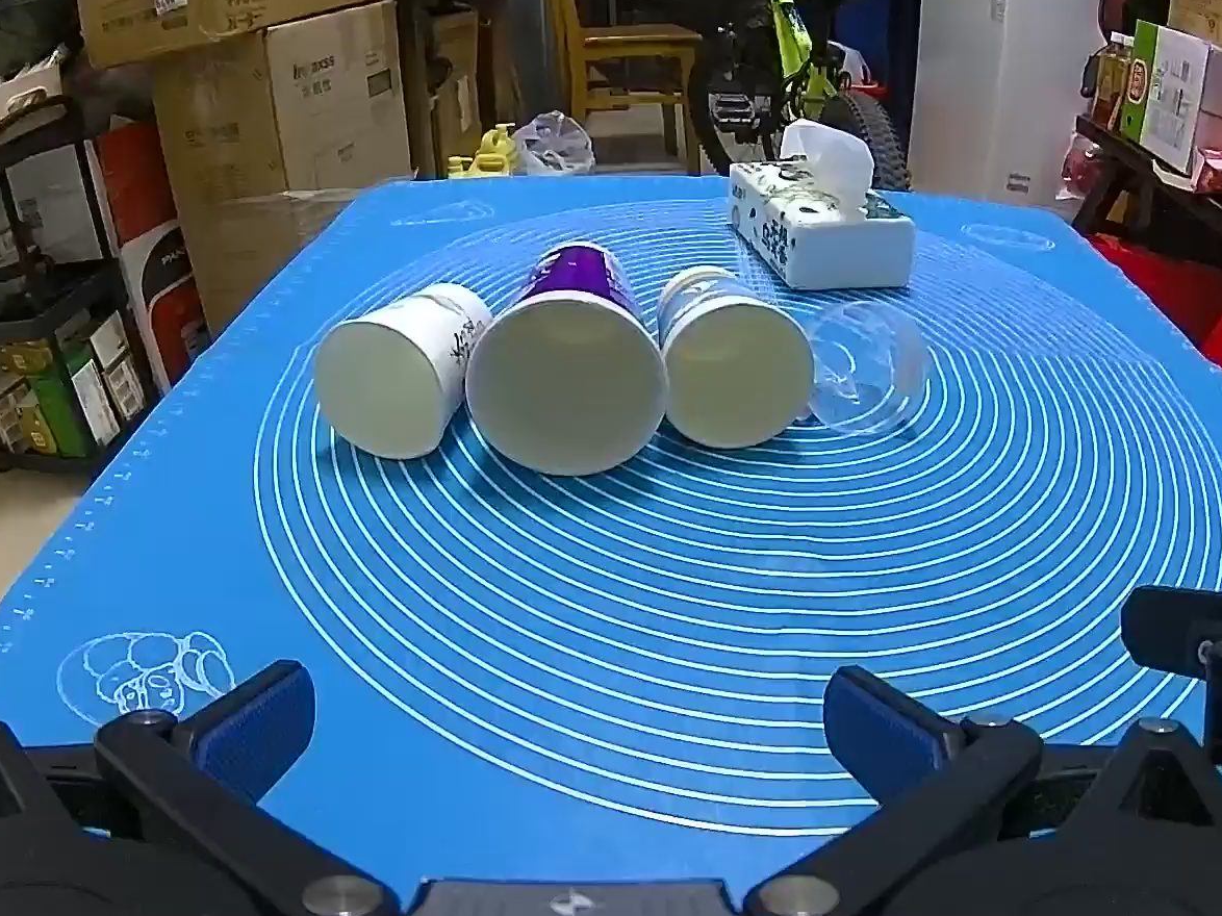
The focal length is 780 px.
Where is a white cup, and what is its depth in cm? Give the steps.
Position in the image: (395, 376)
Endpoints: (363, 449), (419, 291)
Span in the image = sqrt((419 - 363)^2 + (449 - 291)^2) = 168 px
True span ≈ 7.6 cm
Depth = focal length * true span / span in the image = 780 * 7.6 / 168 = 35.3 cm
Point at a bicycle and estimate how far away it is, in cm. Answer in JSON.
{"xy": [769, 55], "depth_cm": 143.1}
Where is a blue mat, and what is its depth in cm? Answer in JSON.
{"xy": [676, 595], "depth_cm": 27.5}
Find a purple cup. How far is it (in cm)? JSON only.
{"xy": [568, 373], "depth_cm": 30.5}
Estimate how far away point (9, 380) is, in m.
1.05
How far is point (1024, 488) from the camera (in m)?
0.31
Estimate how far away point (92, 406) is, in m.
1.02
